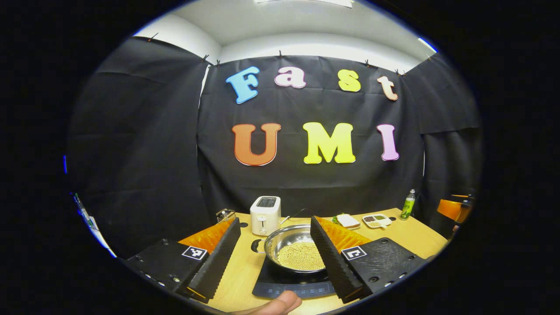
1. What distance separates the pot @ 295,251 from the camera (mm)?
Around 373 mm.
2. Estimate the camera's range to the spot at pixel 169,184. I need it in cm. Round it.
Close to 60 cm.
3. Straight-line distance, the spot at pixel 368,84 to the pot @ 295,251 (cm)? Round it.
I get 129 cm.
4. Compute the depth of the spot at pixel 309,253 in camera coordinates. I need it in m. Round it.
The depth is 0.35 m.
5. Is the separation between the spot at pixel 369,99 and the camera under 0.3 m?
No
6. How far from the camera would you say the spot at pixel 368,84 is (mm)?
It's roughly 779 mm from the lens.
